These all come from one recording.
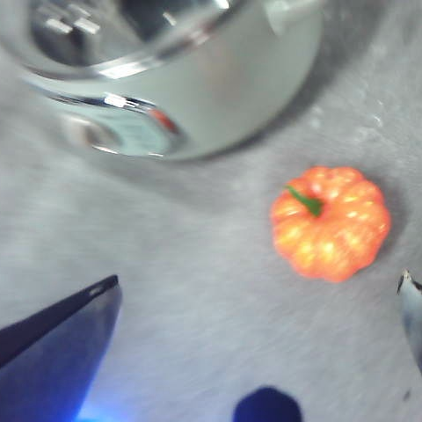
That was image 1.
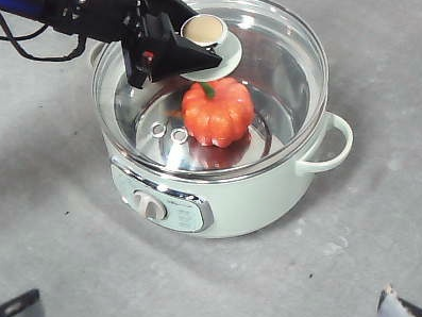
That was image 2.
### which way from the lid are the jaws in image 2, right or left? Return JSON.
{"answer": "left"}

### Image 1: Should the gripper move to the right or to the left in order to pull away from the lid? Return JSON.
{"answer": "right"}

